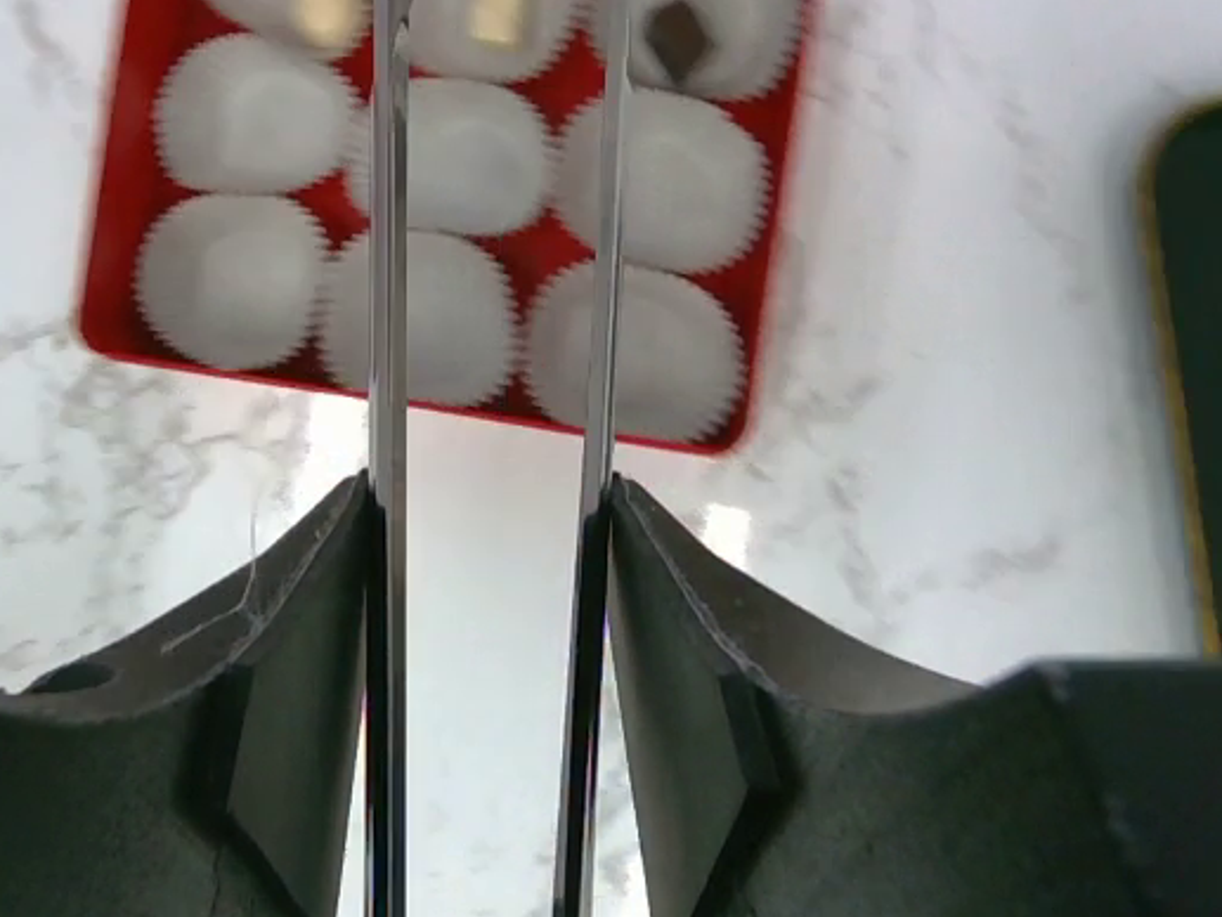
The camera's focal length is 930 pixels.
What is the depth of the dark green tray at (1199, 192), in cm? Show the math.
Physical span ≈ 17.8 cm
Edge pixels: (1200, 109), (1200, 596)
Span in the image = 596 - 109 = 487 px
Distance = focal length * physical span / span in the image = 930 * 17.8 / 487 = 34.0 cm
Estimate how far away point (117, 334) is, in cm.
35.3
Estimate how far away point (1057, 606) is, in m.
0.354
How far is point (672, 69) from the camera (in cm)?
35.0
